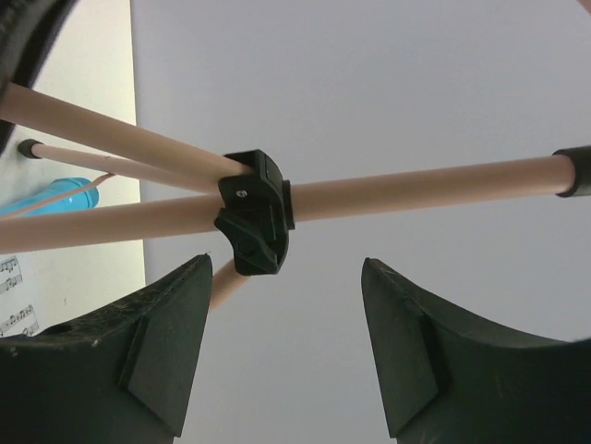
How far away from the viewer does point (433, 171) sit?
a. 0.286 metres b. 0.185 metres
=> b. 0.185 metres
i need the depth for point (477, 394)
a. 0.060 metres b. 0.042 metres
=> a. 0.060 metres
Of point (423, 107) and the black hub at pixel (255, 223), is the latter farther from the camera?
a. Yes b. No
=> b. No
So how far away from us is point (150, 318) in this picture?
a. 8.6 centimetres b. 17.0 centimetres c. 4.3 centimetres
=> a. 8.6 centimetres
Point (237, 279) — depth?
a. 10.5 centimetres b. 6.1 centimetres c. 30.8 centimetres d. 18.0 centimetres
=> d. 18.0 centimetres
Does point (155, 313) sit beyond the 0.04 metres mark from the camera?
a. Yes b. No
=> a. Yes
